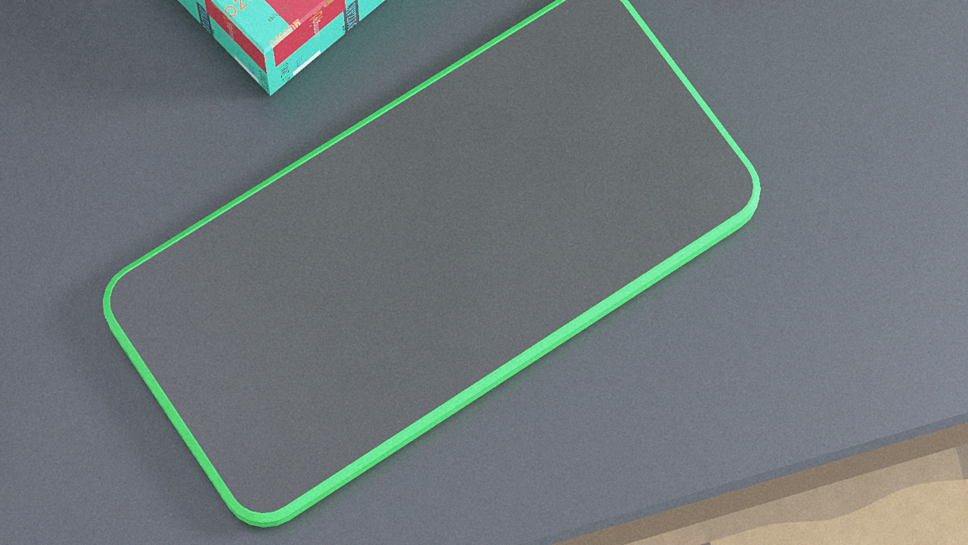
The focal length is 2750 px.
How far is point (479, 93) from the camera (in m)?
0.718
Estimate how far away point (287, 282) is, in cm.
70.1
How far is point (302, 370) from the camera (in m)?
0.693
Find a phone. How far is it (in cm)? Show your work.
Position in the image: (428, 254)
Edge pixels: (169, 418), (688, 81)
Size in the image = √((688 − 169)² + (418 − 81)²) = 619 px
Actual size ≈ 16.1 cm
Distance = focal length × actual size / size in the image = 2750 × 16.1 / 619 = 71.5 cm
